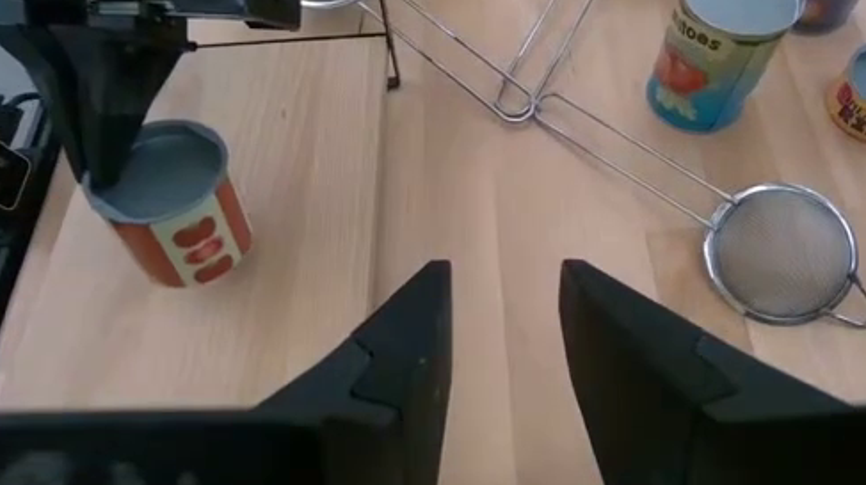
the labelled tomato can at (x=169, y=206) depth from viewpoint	27 centimeters
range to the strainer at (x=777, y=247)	33 centimeters
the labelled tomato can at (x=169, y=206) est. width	6 centimeters
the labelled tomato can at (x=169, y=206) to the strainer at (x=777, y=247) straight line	32 centimeters
